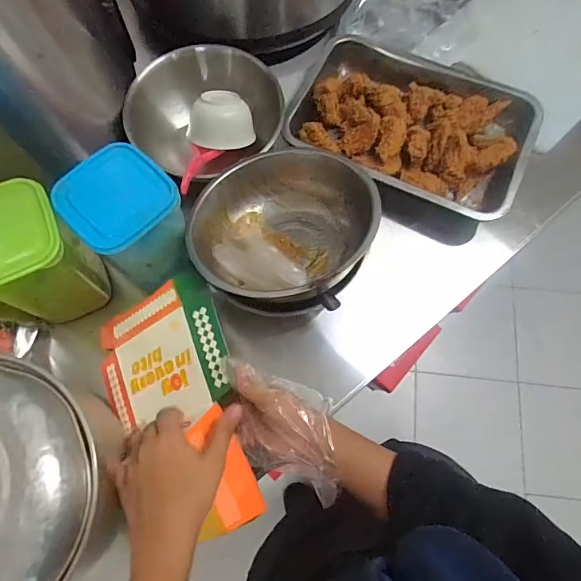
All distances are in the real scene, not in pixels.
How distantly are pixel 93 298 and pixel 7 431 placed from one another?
0.206m

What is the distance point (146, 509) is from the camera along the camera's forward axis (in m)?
0.320

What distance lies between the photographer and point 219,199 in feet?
1.663

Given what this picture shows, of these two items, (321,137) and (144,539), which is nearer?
(144,539)

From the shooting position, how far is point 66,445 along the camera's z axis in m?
0.342

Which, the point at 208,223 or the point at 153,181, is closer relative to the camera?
the point at 153,181

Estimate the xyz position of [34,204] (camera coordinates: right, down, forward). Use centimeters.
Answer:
(-23.7, -8.0, 40.0)

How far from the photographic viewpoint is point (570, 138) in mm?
604

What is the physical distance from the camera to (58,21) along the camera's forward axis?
1.461 ft

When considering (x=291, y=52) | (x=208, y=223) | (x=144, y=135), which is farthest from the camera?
(x=291, y=52)

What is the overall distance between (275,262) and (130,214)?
14.6cm

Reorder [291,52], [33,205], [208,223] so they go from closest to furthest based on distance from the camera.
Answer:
[33,205]
[208,223]
[291,52]

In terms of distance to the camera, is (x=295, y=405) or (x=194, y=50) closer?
(x=295, y=405)

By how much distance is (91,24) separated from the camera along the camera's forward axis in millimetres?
481

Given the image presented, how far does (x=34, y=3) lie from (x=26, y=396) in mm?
373

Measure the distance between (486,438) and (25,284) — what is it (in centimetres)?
118.4

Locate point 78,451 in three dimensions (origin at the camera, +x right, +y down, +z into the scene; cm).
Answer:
(-17.1, 13.0, 34.9)

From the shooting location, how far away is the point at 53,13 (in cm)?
43.8

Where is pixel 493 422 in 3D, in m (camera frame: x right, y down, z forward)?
(0.569, 0.372, 1.213)

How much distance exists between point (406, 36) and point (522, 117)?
20.9 cm

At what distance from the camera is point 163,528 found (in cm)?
31.5

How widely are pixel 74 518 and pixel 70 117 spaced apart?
425 mm

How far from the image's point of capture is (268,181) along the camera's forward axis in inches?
20.46
